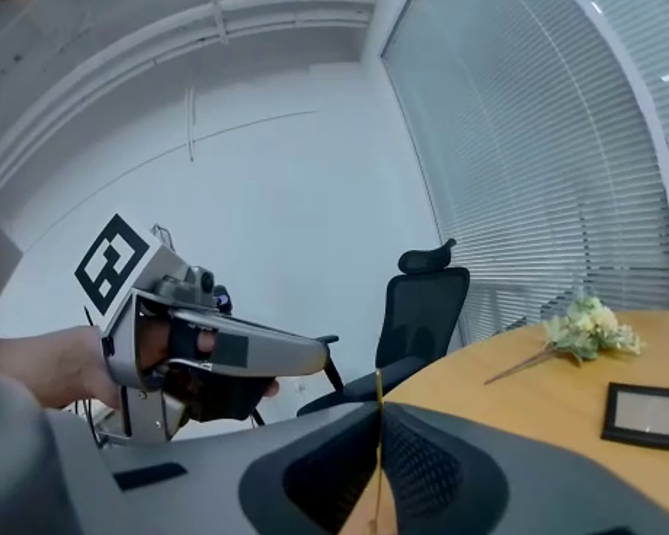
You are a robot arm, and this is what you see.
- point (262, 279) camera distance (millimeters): 1325
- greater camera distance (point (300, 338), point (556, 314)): point (556, 314)
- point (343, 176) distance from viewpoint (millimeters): 1362
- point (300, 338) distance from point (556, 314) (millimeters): 918
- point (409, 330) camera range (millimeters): 934
